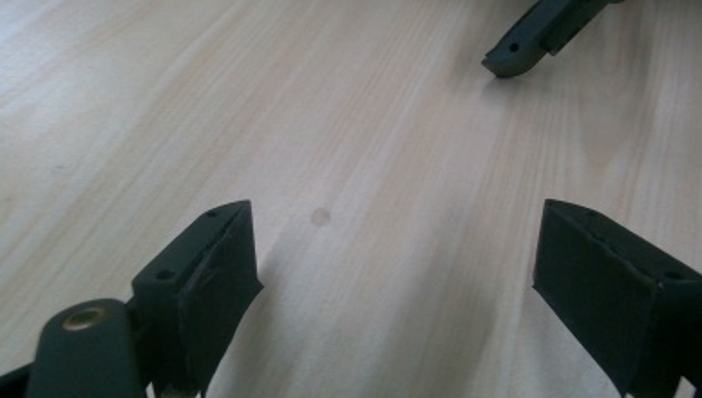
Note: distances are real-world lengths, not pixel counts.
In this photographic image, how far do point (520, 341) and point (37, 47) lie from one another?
199 millimetres

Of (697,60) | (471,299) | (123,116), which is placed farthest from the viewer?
(697,60)

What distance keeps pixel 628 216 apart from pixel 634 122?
0.150 ft

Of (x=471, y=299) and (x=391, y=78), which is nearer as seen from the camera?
(x=471, y=299)

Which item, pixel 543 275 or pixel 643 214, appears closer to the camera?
pixel 543 275

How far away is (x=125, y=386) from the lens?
49 mm

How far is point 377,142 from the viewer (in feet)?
0.46

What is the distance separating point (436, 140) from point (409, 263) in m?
0.05

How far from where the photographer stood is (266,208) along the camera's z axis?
4.93 inches

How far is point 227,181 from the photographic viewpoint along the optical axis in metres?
0.13

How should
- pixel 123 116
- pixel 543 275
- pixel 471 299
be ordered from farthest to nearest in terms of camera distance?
pixel 123 116
pixel 471 299
pixel 543 275

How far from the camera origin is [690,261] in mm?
127

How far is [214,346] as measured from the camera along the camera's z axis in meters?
0.07

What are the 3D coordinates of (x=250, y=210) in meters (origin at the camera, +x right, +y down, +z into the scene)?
(-0.023, 0.003, 0.092)

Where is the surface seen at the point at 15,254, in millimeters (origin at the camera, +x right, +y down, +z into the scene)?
(-96, 16, 113)

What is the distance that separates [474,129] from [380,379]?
94 millimetres

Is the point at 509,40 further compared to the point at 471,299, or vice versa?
the point at 509,40

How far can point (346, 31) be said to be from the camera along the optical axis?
6.58 inches

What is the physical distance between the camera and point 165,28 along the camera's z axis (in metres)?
0.16

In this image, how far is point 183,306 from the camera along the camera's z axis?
64mm

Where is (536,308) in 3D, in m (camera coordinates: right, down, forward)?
(0.056, 0.033, 0.116)
